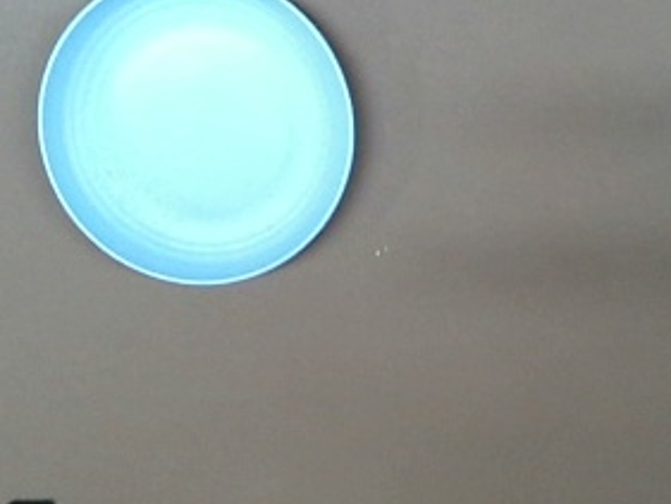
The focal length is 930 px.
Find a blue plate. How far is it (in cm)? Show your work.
Pixel: (199, 123)
Edge pixels: (39, 126), (354, 126)
Size in pixels = 354 - 39 = 315 px
Real size: about 19.9 cm
Distance from the camera = focal length * real size / size in pixels = 930 * 19.9 / 315 = 58.8 cm
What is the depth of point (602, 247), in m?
0.610
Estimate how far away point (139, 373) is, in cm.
64.0
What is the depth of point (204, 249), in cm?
60.5
